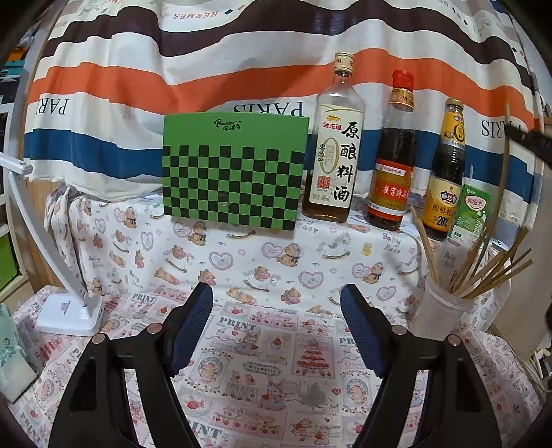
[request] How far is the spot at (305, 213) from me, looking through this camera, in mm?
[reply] 300
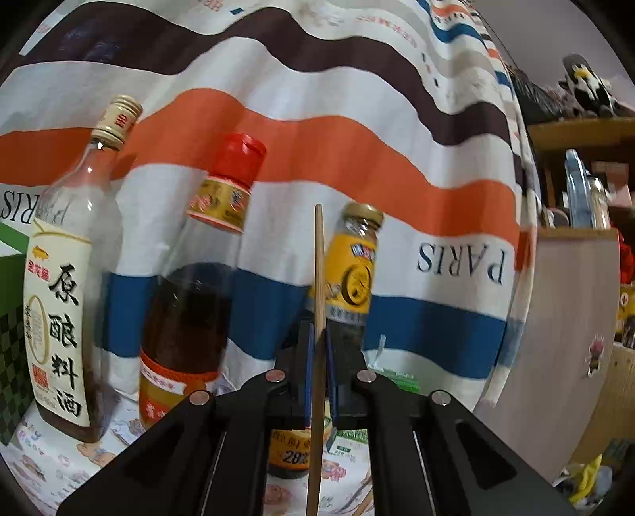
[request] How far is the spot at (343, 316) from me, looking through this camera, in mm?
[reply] 165
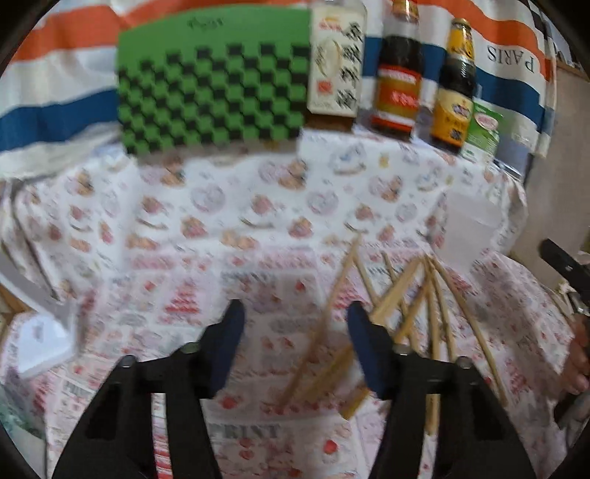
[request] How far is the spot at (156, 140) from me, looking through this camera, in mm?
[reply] 164
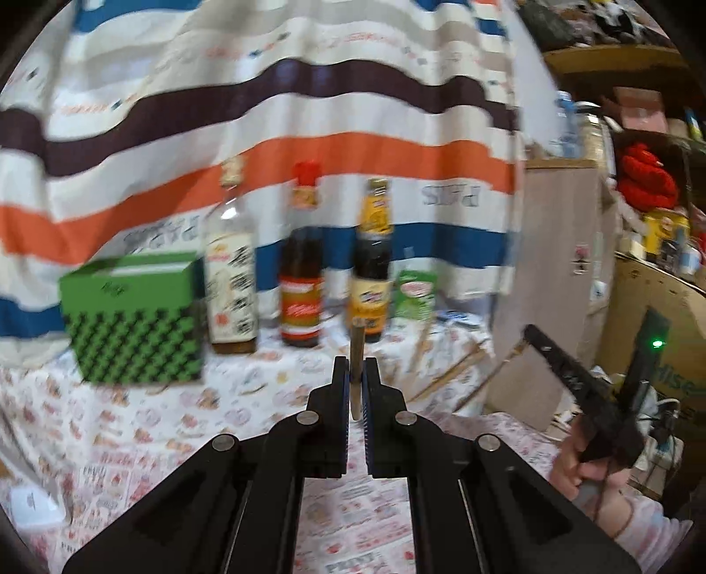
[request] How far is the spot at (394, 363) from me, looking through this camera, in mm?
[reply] 418
